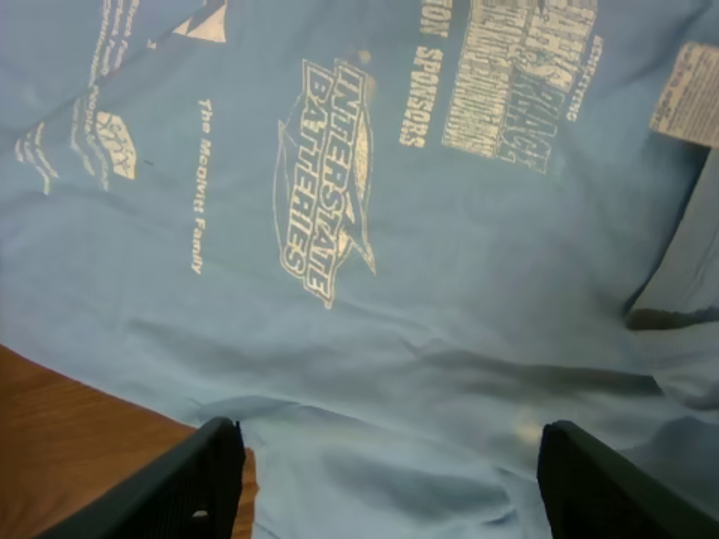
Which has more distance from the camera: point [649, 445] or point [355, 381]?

point [355, 381]

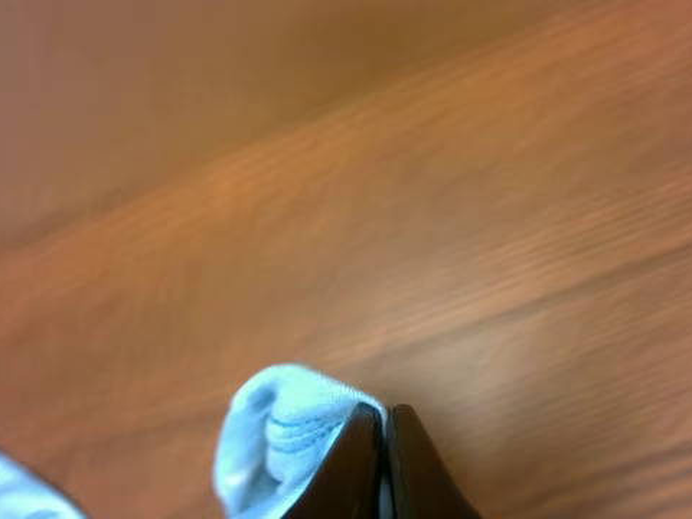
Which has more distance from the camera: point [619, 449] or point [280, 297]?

point [280, 297]

